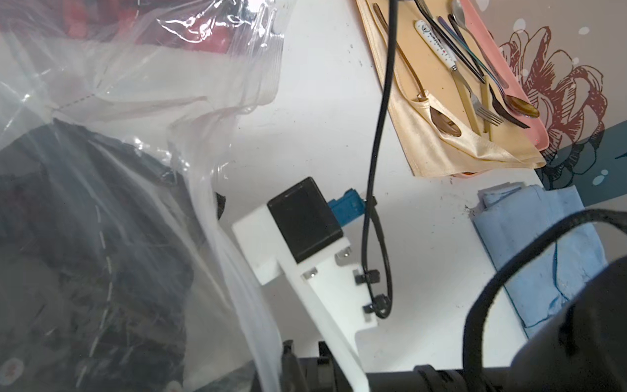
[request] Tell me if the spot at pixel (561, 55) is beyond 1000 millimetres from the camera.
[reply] no
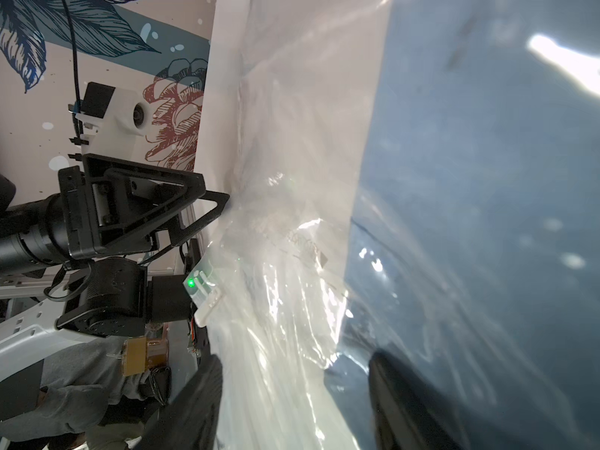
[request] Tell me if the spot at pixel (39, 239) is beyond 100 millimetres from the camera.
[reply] yes
